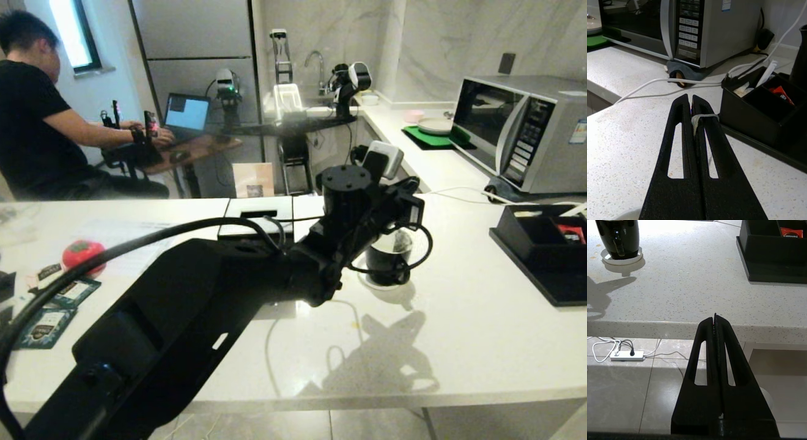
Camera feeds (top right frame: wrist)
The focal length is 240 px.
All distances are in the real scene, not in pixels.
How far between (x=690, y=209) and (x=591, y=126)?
1.515 ft

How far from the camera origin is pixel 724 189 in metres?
0.08

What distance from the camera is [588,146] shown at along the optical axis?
1.406ft

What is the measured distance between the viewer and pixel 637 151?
16.85 inches

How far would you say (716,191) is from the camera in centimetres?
7.8

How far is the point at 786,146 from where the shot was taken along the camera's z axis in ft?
1.50

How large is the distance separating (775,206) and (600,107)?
57.7 cm

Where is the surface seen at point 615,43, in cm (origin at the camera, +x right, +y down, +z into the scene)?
(-32.5, -26.4, 94.9)

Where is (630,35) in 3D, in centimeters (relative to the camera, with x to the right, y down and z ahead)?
(-22.7, -25.5, 81.3)

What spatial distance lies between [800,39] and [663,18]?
1.556 feet

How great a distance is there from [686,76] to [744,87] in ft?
0.67

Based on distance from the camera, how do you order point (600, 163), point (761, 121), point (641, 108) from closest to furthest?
1. point (600, 163)
2. point (761, 121)
3. point (641, 108)

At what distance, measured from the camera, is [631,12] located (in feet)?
2.55

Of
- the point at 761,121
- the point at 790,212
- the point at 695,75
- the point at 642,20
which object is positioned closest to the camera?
the point at 790,212

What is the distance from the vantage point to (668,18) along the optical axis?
2.180 feet

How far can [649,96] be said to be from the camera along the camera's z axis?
60.4 cm

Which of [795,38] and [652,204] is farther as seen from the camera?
[795,38]

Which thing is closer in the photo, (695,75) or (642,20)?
(695,75)

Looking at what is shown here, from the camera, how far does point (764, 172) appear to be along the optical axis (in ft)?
1.35

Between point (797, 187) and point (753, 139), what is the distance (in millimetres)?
108

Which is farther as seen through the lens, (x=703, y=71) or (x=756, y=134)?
(x=703, y=71)

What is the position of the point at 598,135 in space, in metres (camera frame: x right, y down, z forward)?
(-0.192, 0.050, 0.456)

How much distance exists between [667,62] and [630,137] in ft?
1.12
